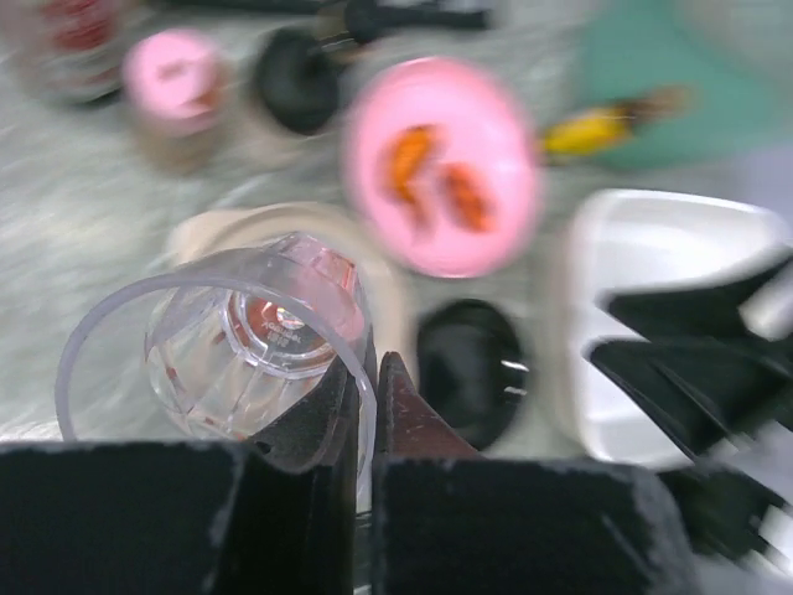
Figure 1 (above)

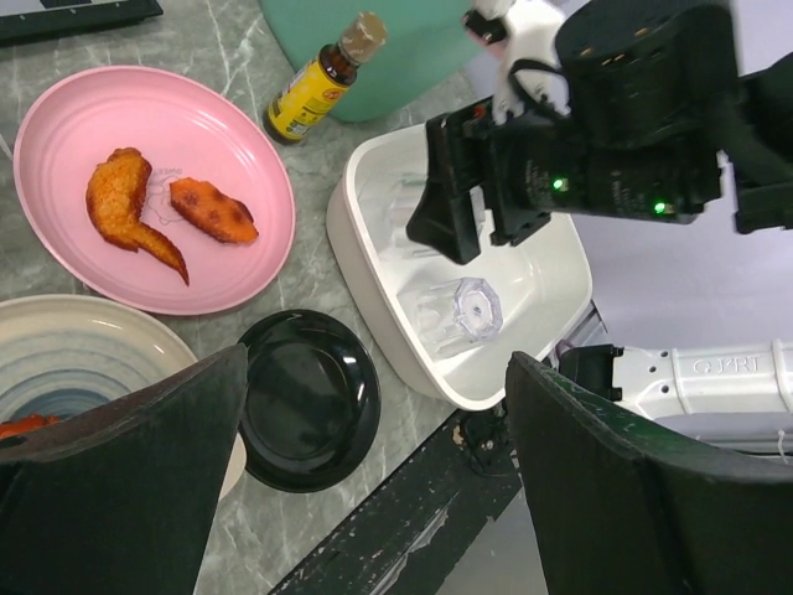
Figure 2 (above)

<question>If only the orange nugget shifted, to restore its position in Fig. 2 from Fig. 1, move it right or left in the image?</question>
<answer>left</answer>
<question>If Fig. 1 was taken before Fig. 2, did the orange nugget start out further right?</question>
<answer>yes</answer>
